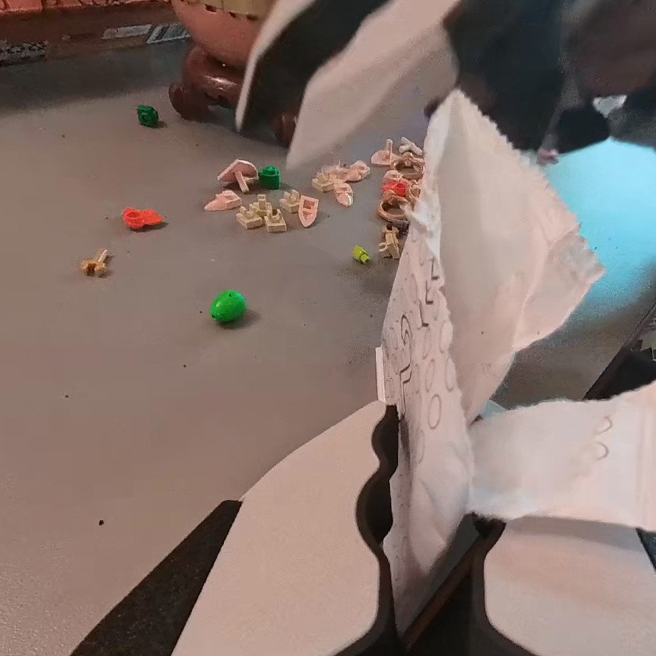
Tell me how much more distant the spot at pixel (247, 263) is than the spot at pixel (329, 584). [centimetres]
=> 16.8 cm more distance.
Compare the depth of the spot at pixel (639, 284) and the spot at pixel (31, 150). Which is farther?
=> The spot at pixel (31, 150) is further.
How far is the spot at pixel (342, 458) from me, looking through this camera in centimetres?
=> It's about 10.4 cm away.
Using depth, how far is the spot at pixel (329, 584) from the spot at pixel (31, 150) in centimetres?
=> Roughly 28.6 cm in a straight line.
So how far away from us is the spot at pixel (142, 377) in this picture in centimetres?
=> I'd estimate 18.8 cm.
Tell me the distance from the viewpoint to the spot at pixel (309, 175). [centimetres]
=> Somewhere near 30.4 cm.
